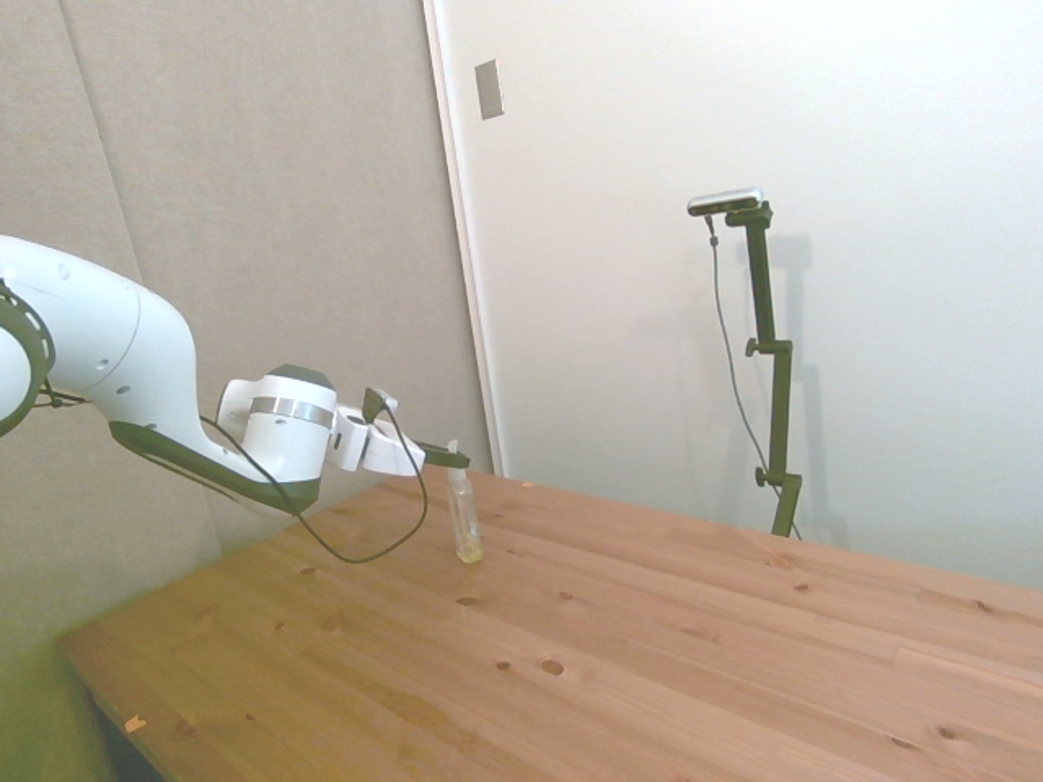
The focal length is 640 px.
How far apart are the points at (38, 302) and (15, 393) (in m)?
0.104
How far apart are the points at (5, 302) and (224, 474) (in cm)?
28.6
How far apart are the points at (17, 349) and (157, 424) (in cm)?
19.2
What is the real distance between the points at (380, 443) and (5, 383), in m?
0.463
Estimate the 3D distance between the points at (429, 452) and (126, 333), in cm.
47.0
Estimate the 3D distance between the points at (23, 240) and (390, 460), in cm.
45.5
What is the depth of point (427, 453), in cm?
93.7
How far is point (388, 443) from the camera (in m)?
0.836
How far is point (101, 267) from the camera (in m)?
0.534
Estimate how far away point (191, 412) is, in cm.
61.4
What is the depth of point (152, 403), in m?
0.579
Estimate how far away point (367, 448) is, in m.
0.838
